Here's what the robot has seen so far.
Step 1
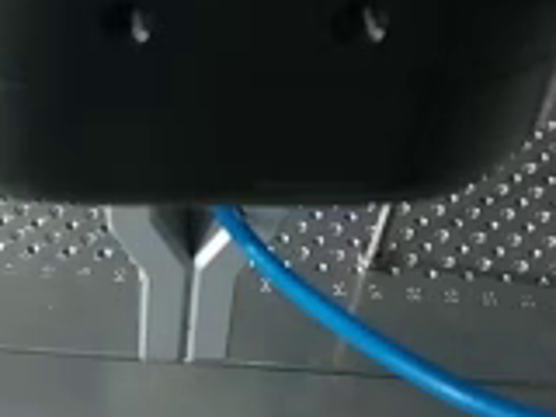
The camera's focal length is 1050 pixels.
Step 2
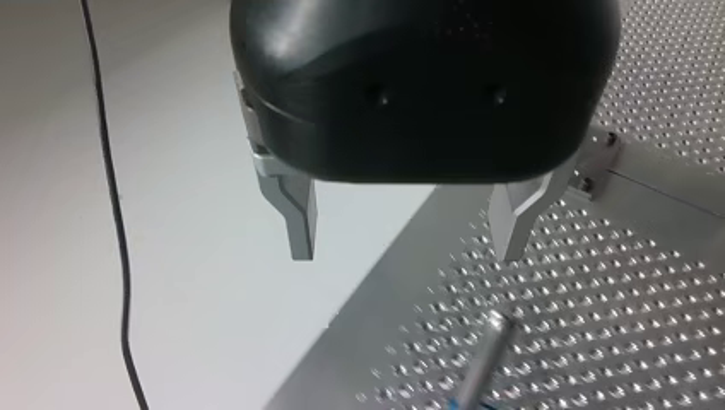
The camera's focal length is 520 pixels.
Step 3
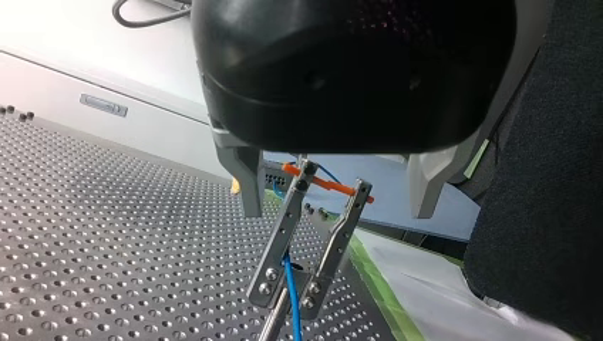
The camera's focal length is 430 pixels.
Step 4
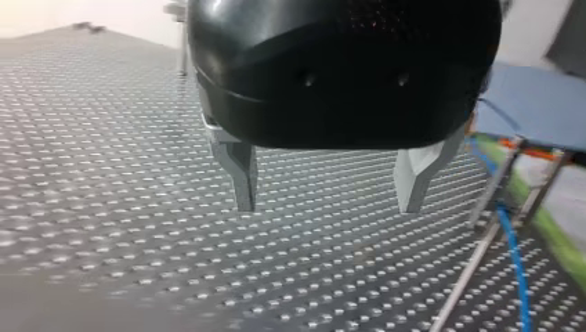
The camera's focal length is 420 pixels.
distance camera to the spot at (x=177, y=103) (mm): 599
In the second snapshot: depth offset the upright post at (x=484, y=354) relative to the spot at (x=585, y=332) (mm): -161
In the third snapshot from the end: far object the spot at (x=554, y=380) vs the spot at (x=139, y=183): spot at (x=139, y=183)
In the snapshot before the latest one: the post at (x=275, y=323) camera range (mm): 182
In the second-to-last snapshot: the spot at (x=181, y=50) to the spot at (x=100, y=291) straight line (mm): 1055
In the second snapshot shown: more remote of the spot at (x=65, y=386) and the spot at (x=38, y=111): spot at (x=38, y=111)
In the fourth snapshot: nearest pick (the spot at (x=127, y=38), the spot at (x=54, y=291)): spot at (x=54, y=291)
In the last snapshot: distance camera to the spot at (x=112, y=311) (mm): 265
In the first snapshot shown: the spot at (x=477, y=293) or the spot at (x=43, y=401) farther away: spot at (x=477, y=293)
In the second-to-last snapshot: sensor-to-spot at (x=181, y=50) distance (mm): 1247
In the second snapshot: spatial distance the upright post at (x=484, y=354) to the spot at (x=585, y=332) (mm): 197
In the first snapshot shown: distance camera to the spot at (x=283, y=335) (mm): 556
